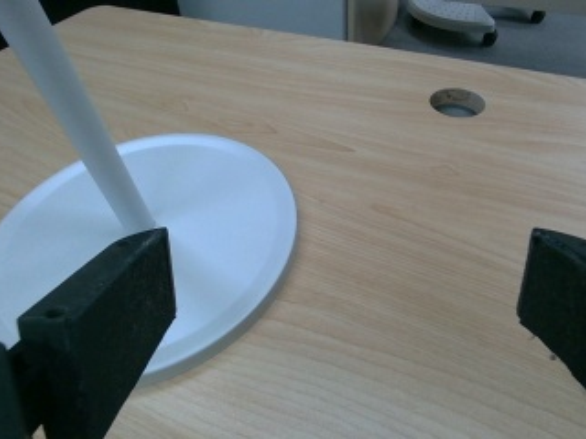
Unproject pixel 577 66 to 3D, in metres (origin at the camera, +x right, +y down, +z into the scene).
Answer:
(1.169, -0.628, 1.563)

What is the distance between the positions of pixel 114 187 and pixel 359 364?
17.1cm

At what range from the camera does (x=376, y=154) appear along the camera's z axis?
32.1cm

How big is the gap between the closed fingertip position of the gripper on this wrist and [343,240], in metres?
0.154

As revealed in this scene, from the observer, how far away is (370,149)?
0.326 meters

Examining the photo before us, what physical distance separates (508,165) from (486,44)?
177.6 cm

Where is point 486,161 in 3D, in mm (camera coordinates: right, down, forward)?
(151, -45, 303)

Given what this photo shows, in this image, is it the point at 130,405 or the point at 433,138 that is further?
the point at 433,138

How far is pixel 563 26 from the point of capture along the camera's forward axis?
1.805m

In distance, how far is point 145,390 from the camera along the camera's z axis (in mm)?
209

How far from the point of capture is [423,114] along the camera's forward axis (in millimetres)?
352

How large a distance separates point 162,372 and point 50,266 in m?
0.111

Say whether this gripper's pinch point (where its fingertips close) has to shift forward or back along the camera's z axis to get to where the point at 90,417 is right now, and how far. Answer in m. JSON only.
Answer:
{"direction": "back", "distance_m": 0.047}

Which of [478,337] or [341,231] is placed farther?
[341,231]

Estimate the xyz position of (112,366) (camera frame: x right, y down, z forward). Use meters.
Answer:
(-0.032, 0.026, 0.071)

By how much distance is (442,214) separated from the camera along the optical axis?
0.271 m

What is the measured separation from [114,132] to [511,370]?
364 millimetres

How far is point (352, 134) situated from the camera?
0.341m

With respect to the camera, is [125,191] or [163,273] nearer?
[163,273]

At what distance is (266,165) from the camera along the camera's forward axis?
30.4 cm

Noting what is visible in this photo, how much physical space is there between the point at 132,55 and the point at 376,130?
32.2 cm

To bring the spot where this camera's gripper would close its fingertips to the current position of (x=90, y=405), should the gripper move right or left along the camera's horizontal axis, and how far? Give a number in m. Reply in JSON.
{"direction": "left", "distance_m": 0.047}

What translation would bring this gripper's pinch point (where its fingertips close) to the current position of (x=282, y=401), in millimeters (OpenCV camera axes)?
(-19, 85, 87)

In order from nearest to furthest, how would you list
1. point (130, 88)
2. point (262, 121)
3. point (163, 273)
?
1. point (163, 273)
2. point (262, 121)
3. point (130, 88)

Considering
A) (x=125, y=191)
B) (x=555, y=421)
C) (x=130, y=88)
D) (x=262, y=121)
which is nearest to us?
(x=555, y=421)

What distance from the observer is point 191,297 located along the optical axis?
0.768 feet

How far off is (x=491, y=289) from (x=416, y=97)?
21.3 centimetres
